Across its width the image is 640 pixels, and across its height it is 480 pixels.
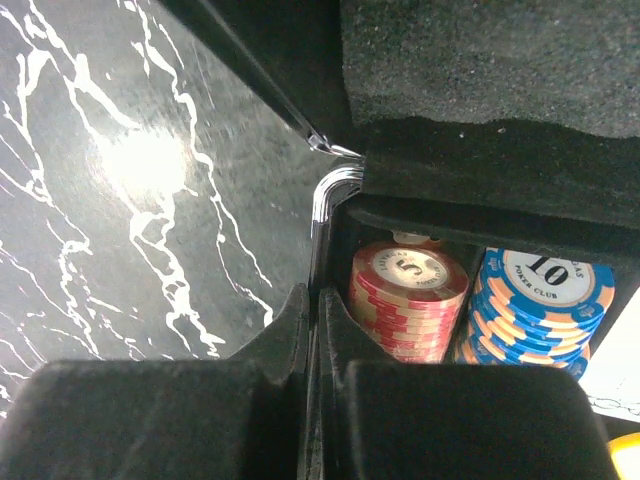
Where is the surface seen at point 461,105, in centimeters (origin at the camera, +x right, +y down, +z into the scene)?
(4.4, -4.3, 12.1)

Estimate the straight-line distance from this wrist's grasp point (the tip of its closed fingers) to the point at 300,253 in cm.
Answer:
3.2

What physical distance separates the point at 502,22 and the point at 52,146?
0.184m

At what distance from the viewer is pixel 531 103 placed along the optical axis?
0.384ft

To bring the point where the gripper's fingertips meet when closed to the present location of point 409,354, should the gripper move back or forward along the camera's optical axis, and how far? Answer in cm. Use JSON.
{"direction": "back", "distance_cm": 1.9}

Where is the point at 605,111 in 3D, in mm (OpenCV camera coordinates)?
(84, -39, 115)

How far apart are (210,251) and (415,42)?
12.3 cm

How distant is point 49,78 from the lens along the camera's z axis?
159 millimetres

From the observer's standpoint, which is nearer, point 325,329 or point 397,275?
point 325,329

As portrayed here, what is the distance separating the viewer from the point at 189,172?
0.168 m

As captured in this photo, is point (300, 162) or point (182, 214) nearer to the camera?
point (300, 162)

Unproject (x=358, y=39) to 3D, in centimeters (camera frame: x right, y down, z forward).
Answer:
(1.2, -6.3, 12.0)

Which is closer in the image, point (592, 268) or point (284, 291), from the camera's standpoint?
point (592, 268)

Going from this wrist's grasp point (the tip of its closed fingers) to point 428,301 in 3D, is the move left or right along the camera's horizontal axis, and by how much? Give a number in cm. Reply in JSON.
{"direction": "right", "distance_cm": 3.4}

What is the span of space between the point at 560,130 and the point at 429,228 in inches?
2.03

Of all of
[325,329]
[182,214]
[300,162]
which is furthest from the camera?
[182,214]

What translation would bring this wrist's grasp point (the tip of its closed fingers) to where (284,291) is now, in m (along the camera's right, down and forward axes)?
(-0.016, 0.003, 0.039)

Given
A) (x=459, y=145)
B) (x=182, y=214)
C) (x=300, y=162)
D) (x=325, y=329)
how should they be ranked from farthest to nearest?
(x=182, y=214)
(x=300, y=162)
(x=459, y=145)
(x=325, y=329)

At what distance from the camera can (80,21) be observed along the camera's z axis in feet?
0.479

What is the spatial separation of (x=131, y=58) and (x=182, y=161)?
0.042 metres

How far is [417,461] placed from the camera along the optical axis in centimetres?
2.9

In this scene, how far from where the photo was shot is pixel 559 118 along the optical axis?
0.387 ft

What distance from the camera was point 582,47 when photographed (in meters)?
0.109

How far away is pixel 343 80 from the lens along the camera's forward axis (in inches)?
4.91

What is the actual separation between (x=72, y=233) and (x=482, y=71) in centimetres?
19.6

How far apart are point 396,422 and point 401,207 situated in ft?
0.324

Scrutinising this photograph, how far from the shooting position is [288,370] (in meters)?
0.071
